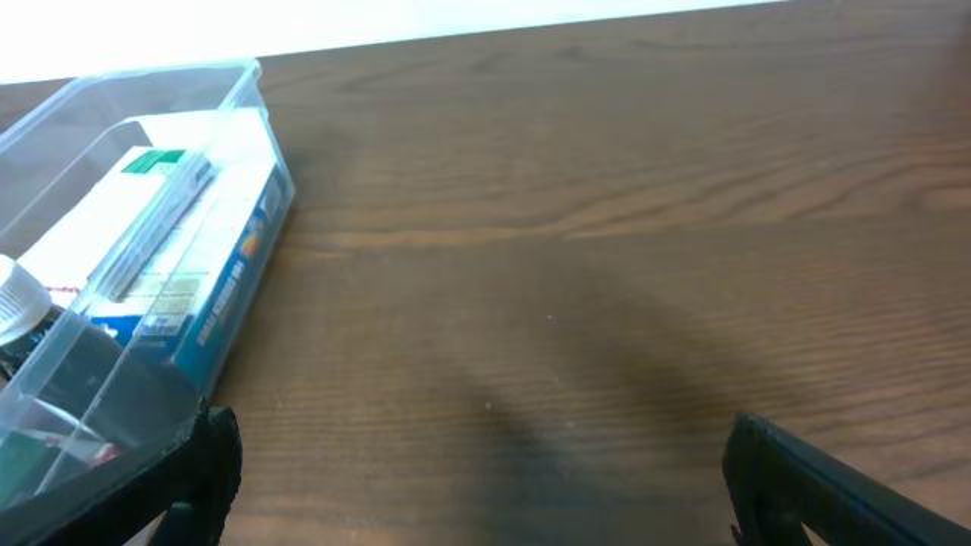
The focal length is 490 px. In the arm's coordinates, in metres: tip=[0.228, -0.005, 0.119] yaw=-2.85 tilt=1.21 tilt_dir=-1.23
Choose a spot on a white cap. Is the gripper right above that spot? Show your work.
White cap: at (25, 298)
Where the gripper would land: below the picture
Gap right in the picture ≈ -0.163 m
Gap up in the picture ≈ 0.071 m
Picture right, in the arm's axes = (cos(yaw), sin(yaw)) = (cos(-2.85), sin(-2.85)) = (-0.958, -0.287)
Picture up, in the arm's axes = (-sin(yaw), cos(yaw)) = (0.287, -0.958)
Move = gap right * picture right + gap up * picture up = -0.163 * (-0.958, -0.287) + 0.071 * (0.287, -0.958) = (0.177, -0.021) m
Goal = tip + move = (0.228, -0.005) + (0.177, -0.021) = (0.405, -0.026) m
Length of the move = sqrt(0.177^2 + (-0.021)^2) = 0.178 m
Lined up (within 0.02 m)? 0.178 >= 0.02, so no
